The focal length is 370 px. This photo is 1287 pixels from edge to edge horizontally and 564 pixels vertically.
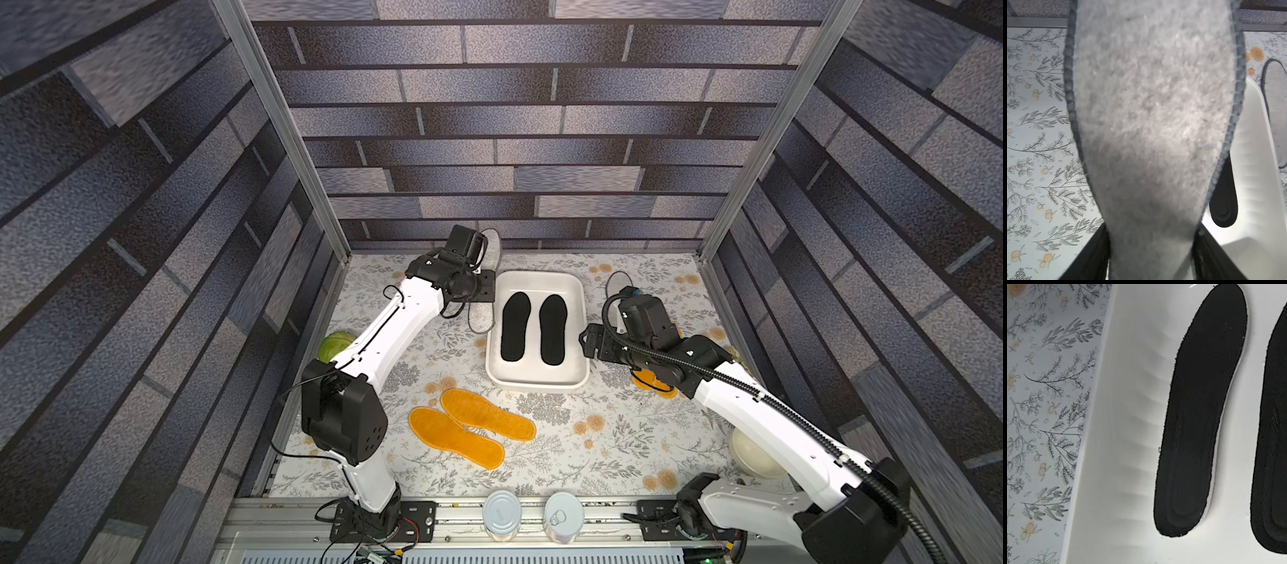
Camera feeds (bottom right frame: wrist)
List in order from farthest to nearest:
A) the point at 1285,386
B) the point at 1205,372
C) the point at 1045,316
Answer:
the point at 1045,316
the point at 1205,372
the point at 1285,386

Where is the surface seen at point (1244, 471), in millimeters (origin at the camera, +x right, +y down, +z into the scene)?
(81, 37, 317)

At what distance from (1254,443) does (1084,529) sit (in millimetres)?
154

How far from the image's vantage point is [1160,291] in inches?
15.79

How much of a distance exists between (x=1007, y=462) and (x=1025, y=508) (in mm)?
69

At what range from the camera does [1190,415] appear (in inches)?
14.04

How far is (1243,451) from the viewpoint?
1.060ft

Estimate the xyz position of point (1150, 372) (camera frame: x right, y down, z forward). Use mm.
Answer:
(7, -46, 390)

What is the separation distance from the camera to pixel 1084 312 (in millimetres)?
533

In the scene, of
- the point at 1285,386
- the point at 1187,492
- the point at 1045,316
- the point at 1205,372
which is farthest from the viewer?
the point at 1045,316

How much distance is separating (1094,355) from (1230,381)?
204 millimetres

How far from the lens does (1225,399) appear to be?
1.107ft

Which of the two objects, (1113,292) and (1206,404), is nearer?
(1206,404)

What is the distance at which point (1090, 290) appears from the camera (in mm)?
537

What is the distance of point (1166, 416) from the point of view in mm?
373

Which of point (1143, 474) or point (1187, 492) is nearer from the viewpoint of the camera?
point (1187, 492)

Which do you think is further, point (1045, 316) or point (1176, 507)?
point (1045, 316)

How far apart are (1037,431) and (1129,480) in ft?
0.631

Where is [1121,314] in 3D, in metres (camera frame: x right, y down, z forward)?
(-0.017, -0.090, 0.377)

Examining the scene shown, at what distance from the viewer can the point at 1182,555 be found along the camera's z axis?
336 mm

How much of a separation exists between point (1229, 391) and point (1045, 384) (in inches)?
10.51

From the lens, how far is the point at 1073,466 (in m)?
0.468
